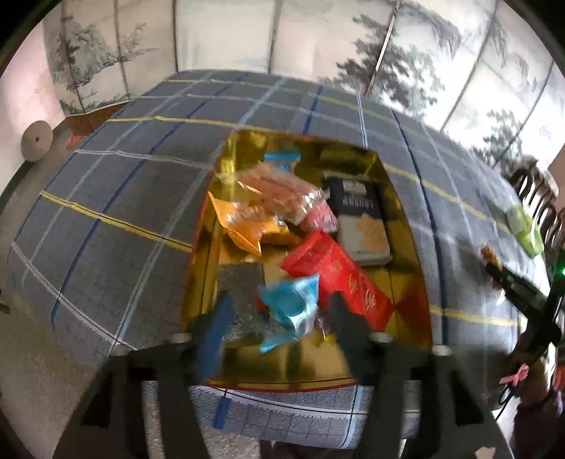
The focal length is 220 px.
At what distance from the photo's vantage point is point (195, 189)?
22.6cm

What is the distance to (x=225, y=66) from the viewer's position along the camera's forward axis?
80.1 centimetres

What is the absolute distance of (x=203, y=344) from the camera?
0.07 metres

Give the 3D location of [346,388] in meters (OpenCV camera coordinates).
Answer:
(0.053, 0.120, 0.141)

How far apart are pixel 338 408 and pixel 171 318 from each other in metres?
0.15

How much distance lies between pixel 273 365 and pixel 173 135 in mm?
333

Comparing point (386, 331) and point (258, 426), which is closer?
point (258, 426)

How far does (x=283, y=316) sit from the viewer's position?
5.03 inches

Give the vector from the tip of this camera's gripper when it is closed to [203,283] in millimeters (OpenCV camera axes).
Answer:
(-61, -1, 29)

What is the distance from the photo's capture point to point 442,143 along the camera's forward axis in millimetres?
428

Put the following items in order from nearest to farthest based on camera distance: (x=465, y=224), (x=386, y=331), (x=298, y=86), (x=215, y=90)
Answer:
(x=386, y=331)
(x=465, y=224)
(x=215, y=90)
(x=298, y=86)

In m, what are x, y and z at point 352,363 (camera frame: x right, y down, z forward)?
(0.028, 0.049, 0.072)

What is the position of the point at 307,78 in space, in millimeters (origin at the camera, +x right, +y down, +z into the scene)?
(121, -769, 824)

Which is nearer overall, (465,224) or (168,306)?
(168,306)

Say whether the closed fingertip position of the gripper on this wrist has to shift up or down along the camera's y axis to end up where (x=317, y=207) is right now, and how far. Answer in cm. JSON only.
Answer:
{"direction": "up", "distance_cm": 6.4}

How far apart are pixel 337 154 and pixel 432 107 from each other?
40.90 inches

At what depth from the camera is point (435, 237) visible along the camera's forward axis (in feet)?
0.78

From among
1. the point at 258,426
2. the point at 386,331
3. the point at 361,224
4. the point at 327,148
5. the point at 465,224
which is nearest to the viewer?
the point at 258,426

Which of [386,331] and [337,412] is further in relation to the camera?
[386,331]

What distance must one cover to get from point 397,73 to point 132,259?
1.13 metres

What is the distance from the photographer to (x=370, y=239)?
7.74 inches

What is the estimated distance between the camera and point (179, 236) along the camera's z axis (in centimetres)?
19.3

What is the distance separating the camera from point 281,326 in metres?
0.14

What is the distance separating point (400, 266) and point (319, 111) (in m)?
0.34

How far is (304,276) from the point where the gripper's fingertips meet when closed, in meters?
0.03

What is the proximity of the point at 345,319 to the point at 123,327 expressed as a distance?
0.18 meters

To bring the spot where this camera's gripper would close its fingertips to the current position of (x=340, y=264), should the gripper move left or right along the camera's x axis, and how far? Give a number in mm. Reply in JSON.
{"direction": "right", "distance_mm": 46}
